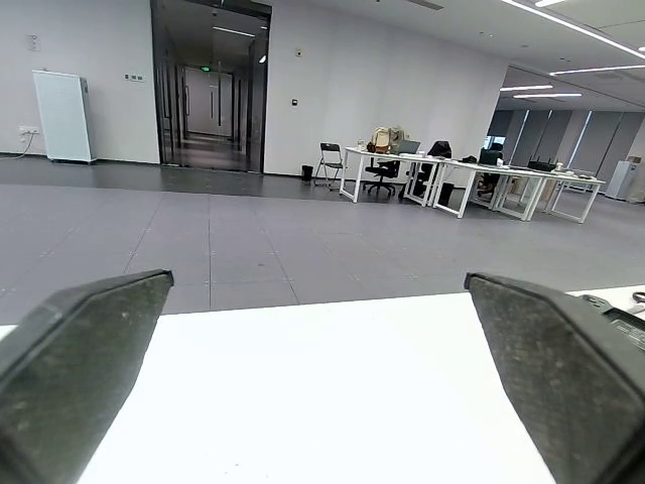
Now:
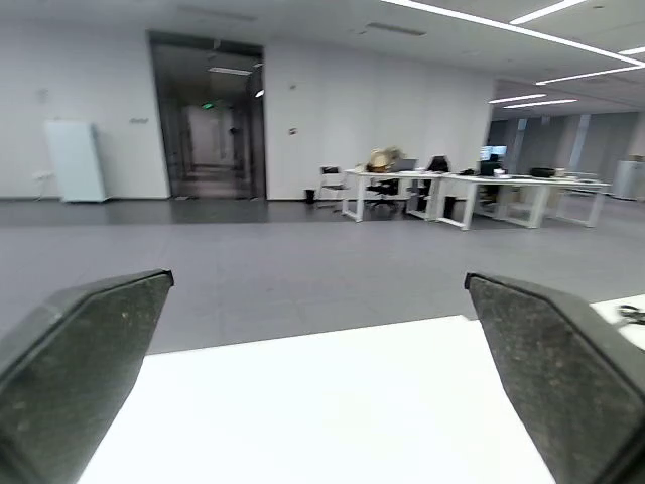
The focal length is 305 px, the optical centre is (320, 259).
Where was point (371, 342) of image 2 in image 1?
[384, 309]
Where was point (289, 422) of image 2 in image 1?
[300, 385]
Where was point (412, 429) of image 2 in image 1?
[434, 398]
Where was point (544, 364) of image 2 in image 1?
on the gripper
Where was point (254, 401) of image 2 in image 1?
[260, 361]
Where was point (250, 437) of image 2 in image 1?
[257, 397]
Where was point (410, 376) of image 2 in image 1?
[427, 346]
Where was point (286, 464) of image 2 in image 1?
[299, 428]
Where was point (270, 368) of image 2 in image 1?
[277, 328]
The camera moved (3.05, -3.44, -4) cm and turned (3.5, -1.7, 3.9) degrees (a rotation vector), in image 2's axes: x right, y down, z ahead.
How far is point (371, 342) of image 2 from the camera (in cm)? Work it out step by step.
In image 1: (384, 309)
Lens distortion: small
With the camera's turn undone = (384, 309) rotated by (-3.5, 1.7, -3.9) degrees = (398, 324)
Parallax in x = 398 - 371 = 27 px
Pixels from centre = 398 - 320 = 78 px
Depth = (focal length * move right - pixels from centre * move ahead) / parallax = (305 * 3.05 - 78 * (-4)) / 27 = (930.25 - (-312)) / 27 = 1242.25 / 27 = 46.0 cm
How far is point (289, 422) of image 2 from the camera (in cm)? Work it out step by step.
In image 1: (300, 385)
Lens distortion: small
With the camera's turn undone = (300, 385) rotated by (-3.5, 1.7, -3.9) degrees = (318, 408)
Parallax in x = 318 - 289 = 29 px
Pixels from centre = 318 - 320 = -2 px
Depth = (focal length * move right - pixels from centre * move ahead) / parallax = (305 * 3.05 - (-2) * (-4)) / 29 = (930.25 - 8) / 29 = 922.25 / 29 = 31.8 cm
